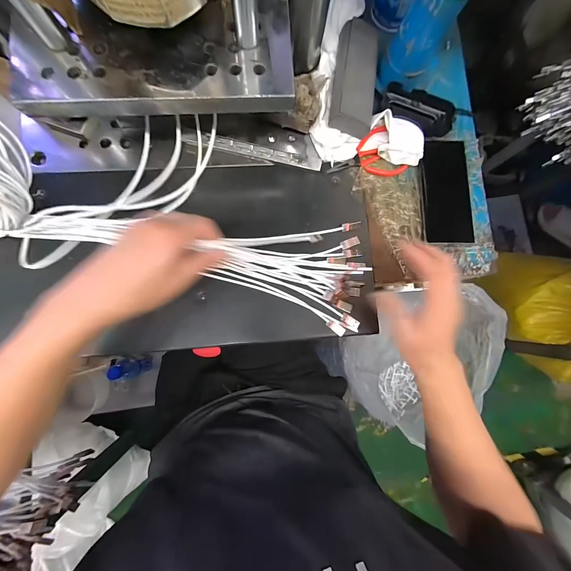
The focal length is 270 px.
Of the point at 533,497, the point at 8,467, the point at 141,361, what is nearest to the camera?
the point at 8,467

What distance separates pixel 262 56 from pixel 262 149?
107 mm

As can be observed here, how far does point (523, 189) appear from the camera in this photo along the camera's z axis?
1.22 metres

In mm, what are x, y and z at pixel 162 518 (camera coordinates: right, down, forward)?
(-126, 240, 278)

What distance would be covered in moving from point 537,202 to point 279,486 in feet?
4.86

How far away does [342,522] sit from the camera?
0.794 feet

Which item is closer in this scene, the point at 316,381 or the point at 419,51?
the point at 419,51

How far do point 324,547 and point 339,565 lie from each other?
17 millimetres

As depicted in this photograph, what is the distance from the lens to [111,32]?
0.901 ft

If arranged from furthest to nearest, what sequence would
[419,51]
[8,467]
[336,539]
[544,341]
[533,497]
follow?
[533,497], [544,341], [419,51], [8,467], [336,539]

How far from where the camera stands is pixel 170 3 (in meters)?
0.23

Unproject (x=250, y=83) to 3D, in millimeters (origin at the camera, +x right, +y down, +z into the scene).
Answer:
(-44, -251, 337)

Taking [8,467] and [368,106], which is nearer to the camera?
[8,467]

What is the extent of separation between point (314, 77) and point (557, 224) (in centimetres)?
131.7

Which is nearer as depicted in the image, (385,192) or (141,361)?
(385,192)

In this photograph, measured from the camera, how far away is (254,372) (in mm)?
524

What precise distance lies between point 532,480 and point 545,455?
0.22 meters

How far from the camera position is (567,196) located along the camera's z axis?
105.0cm

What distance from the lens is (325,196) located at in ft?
1.32

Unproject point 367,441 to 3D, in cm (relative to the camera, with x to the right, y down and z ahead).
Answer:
(36.6, 69.5, 120.8)

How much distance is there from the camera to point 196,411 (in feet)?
1.50

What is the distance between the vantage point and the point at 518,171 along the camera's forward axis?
1.27 m

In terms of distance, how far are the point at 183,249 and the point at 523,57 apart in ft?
5.42
